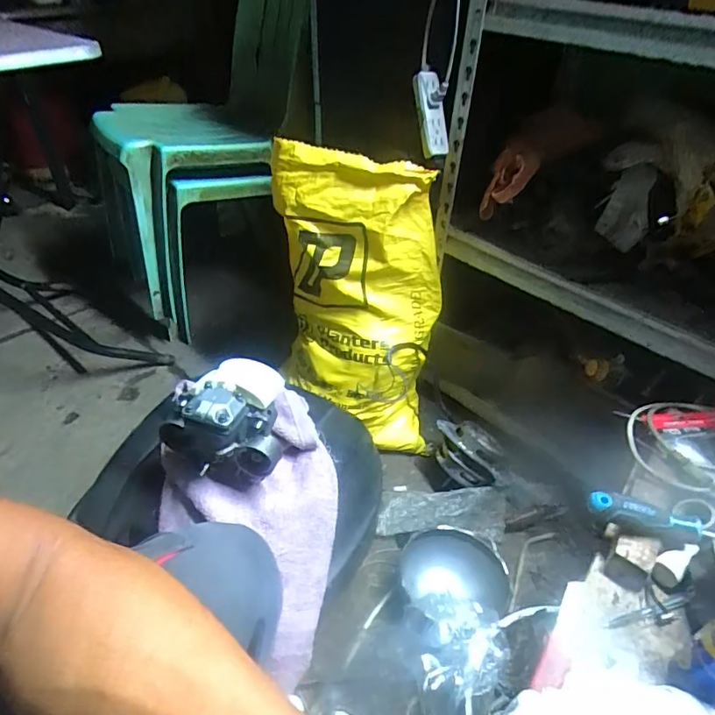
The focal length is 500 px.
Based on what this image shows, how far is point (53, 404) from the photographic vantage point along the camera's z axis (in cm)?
117.3

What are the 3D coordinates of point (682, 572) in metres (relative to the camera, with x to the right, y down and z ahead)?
(0.346, 0.229, 0.535)

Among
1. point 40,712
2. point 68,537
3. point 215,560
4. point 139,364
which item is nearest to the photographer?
point 40,712

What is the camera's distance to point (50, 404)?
1.176 meters

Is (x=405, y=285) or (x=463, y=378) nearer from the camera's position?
(x=405, y=285)

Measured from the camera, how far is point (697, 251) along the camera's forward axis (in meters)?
0.804

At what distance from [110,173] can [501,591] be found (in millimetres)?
1278

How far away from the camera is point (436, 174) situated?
861 millimetres

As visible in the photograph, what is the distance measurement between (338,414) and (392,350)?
235 millimetres

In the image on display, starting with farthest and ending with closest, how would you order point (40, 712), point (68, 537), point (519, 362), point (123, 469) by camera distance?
1. point (519, 362)
2. point (123, 469)
3. point (68, 537)
4. point (40, 712)

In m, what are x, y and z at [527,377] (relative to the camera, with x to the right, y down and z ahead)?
(0.341, 0.040, 1.012)

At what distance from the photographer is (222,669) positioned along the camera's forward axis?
0.912 ft

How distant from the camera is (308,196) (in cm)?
90.1

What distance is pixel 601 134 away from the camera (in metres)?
0.922

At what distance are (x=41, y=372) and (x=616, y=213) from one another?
1.309m

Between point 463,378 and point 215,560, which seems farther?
point 463,378

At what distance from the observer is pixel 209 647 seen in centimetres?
28.8

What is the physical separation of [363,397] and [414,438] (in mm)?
157

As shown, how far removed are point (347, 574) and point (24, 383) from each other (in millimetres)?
990

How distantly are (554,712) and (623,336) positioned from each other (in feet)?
1.955

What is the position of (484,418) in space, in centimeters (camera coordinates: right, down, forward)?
(27.9, 13.3, 110.2)

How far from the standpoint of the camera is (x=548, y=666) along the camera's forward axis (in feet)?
1.518

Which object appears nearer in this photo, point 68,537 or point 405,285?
point 68,537
